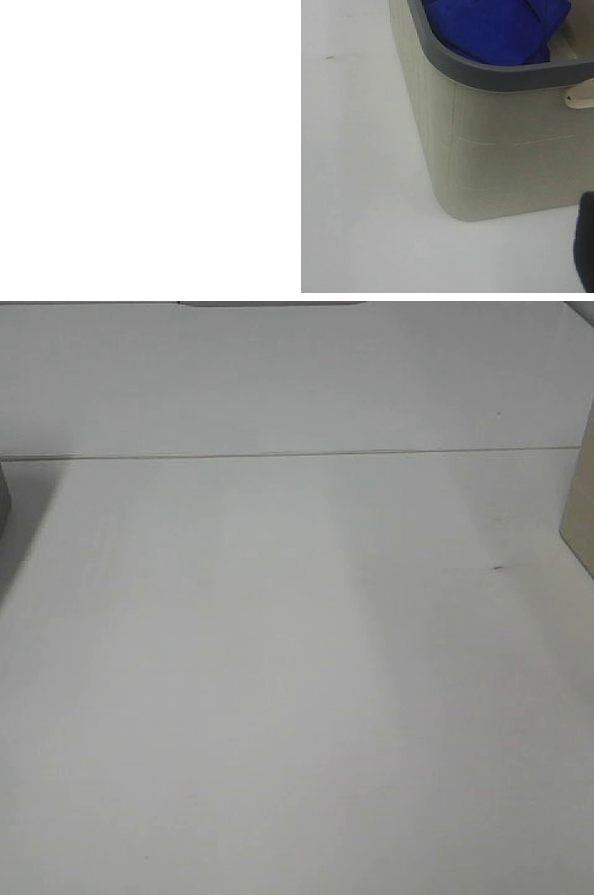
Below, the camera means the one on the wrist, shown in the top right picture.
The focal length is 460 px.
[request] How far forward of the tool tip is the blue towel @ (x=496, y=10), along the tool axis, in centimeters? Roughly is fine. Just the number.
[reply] 39
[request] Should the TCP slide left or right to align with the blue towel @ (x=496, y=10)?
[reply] right
